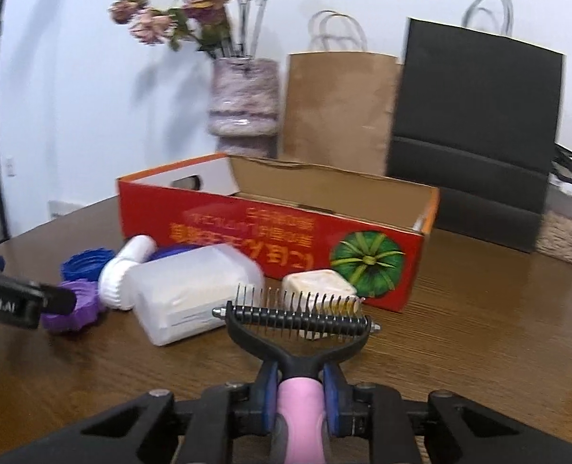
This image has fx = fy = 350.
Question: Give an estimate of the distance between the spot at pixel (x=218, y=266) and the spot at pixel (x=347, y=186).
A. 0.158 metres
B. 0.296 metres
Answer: B. 0.296 metres

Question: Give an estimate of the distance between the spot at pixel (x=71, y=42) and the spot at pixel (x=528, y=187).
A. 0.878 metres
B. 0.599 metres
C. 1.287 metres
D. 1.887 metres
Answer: C. 1.287 metres

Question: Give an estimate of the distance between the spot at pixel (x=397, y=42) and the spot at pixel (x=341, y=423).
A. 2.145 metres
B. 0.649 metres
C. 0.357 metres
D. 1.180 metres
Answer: B. 0.649 metres

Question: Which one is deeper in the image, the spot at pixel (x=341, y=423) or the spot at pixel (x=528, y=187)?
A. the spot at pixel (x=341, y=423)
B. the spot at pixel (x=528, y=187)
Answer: B. the spot at pixel (x=528, y=187)

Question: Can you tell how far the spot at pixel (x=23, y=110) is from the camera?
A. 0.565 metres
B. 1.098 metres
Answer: B. 1.098 metres

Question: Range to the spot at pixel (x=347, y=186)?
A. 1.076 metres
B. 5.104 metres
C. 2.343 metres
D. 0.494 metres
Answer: D. 0.494 metres

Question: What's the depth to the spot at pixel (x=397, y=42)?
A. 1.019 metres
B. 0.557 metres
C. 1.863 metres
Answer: B. 0.557 metres

